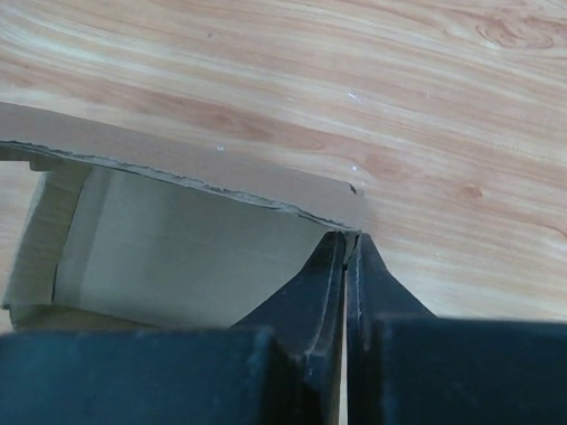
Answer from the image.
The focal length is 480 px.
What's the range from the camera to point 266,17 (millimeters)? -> Seen from the camera, point 266,17 lies at a depth of 263 mm.
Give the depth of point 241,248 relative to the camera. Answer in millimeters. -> Point 241,248 has a depth from the camera of 229 mm.
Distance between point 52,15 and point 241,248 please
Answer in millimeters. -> The distance of point 52,15 from point 241,248 is about 163 mm.
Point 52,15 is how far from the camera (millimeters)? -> Point 52,15 has a depth from the camera of 266 mm.
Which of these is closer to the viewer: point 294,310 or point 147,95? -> Between point 294,310 and point 147,95, the one closer to the camera is point 294,310.
